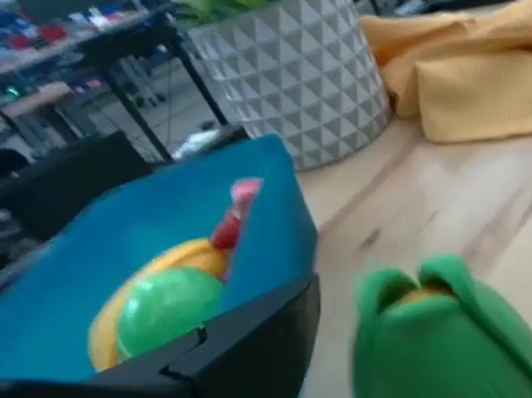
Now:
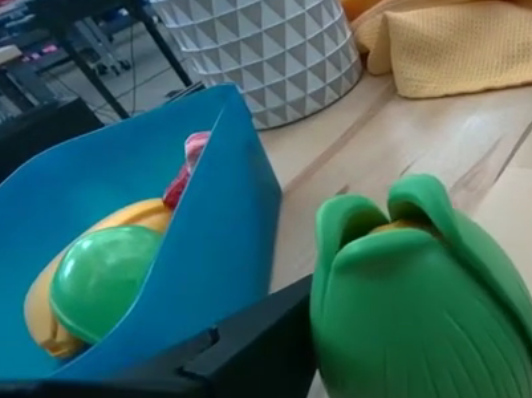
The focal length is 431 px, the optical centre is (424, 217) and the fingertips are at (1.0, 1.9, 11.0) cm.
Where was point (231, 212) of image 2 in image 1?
[276, 257]
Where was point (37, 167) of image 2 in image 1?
[101, 210]
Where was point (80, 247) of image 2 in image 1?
[142, 288]
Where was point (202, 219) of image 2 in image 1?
[250, 262]
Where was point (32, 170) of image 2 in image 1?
[97, 213]
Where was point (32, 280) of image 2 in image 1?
[95, 314]
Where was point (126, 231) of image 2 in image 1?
[183, 274]
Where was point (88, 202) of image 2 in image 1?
[142, 241]
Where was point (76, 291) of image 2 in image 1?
[139, 329]
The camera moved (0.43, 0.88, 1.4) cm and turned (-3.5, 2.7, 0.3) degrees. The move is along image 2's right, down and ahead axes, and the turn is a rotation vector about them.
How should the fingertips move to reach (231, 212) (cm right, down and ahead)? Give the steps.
Match in image 1: (276, 257)
Lens distortion: small
Without the rotation = (276, 257) rotated by (3.5, -2.7, -0.3) degrees = (254, 232)
Disparity in x = 254 - 231 = 23 px
Pixels from centre = 254 - 424 = -170 px
Depth = (focal length · move right - pixels from centre · move ahead) / disparity = (431 · 0.43 - (-170) · 1.4) / 23 = (185.33 - (-238)) / 23 = 423.33 / 23 = 18.4 cm
Right of the camera = (x - centre x) · depth / focal length = (231 - 424) · 18.4 / 431 = -8.2 cm
Down from the camera = (y - centre y) · depth / focal length = (212 - 217) · 18.4 / 431 = -0.2 cm
Offset = (right, down, depth) - fingertips = (-8.2, -0.2, 18.4) - (1.0, 1.9, 11.0) = (-9.2, -2.1, 7.4) cm
If I closed now, would that point be between the fingertips? no
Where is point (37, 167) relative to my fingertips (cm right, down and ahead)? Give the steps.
Match in image 1: (101, 210)
Lens distortion: small
Without the rotation = (101, 210) rotated by (3.5, -2.7, -0.3) degrees = (67, 185)
Disparity in x = 67 - 37 = 30 px
Pixels from centre = 67 - 424 = -357 px
Depth = (focal length · move right - pixels from centre · move ahead) / disparity = (431 · 0.43 - (-357) · 1.4) / 30 = (185.33 - (-499.8)) / 30 = 685.13 / 30 = 22.8 cm
Right of the camera ≈ -20.7 cm
Down from the camera ≈ -2.7 cm
Offset = (right, down, depth) - fingertips = (-20.7, -2.7, 22.8) - (1.0, 1.9, 11.0) = (-21.7, -4.6, 11.8) cm
If I closed now, would that point be between the fingertips? no
